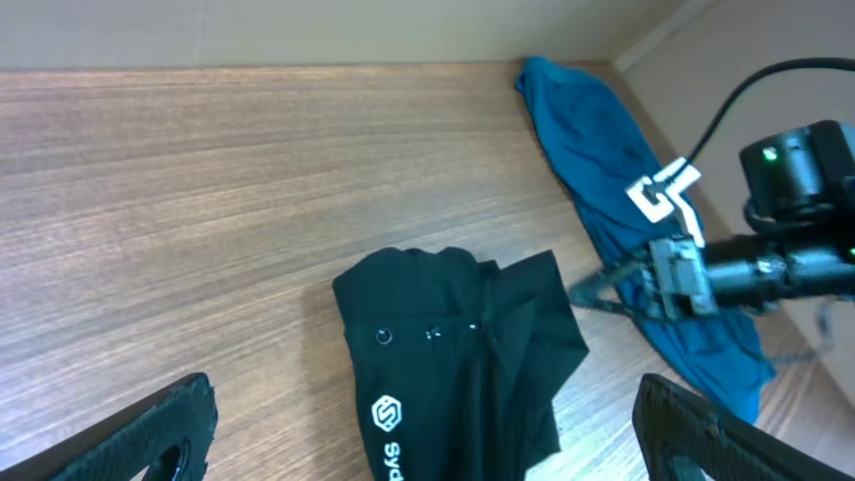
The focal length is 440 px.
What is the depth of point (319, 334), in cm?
36.1
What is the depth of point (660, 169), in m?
0.699
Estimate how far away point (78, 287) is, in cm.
30.0
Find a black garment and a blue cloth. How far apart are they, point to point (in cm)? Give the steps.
Black garment: pixel (468, 345), depth ≈ 36.7 cm
Blue cloth: pixel (597, 151), depth ≈ 64.5 cm
Difference in the image plane ≈ 31.2 cm
Depth difference = 64.5 − 36.7 = 27.8 cm
Distance = √(difference in the image plane² + depth difference²) = √(31.2² + 27.8²) = 41.8 cm
